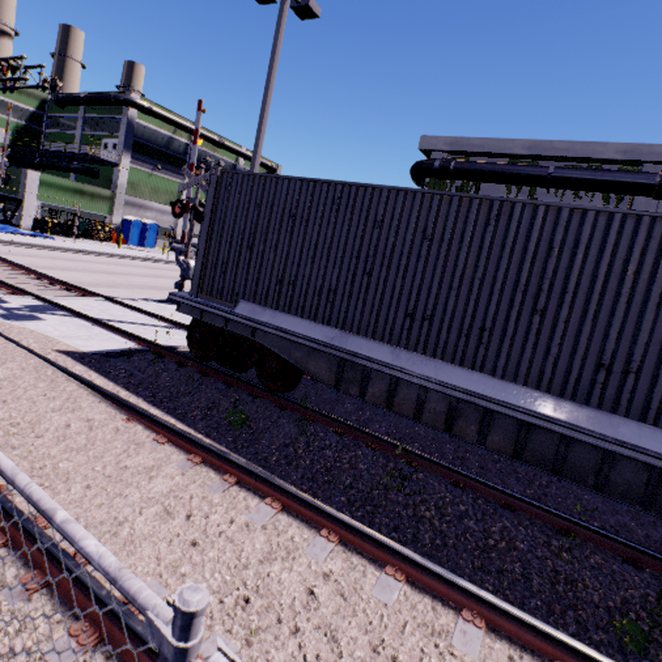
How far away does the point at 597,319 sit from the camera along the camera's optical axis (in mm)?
5089

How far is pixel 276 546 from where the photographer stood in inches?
165

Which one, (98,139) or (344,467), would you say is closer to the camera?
(344,467)

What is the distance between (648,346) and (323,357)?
4355mm

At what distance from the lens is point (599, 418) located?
16.5 feet

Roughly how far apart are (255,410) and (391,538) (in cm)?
350

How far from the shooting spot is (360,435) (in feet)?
22.9

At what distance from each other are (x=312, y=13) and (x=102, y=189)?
3705 cm

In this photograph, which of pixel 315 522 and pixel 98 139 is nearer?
pixel 315 522

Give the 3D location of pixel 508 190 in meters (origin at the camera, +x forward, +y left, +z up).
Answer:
(21.70, -9.39, 7.49)

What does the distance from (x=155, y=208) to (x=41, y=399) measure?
1801 inches

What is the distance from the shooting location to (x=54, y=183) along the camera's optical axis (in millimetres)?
37226

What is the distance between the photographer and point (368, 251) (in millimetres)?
6574

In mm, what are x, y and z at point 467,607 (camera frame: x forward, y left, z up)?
(3855, -1206, -2427)

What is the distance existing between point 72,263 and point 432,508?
76.5 feet

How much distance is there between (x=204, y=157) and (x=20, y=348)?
3623 centimetres

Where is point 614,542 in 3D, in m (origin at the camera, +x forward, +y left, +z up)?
(5.30, -3.48, -2.57)

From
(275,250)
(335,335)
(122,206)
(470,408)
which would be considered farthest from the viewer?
(122,206)

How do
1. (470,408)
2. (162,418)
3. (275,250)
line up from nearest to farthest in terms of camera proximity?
(470,408)
(162,418)
(275,250)

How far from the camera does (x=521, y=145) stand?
2042 centimetres

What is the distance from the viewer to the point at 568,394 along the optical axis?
5267 mm

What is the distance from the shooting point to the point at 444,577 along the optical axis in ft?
13.0

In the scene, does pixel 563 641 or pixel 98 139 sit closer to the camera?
pixel 563 641
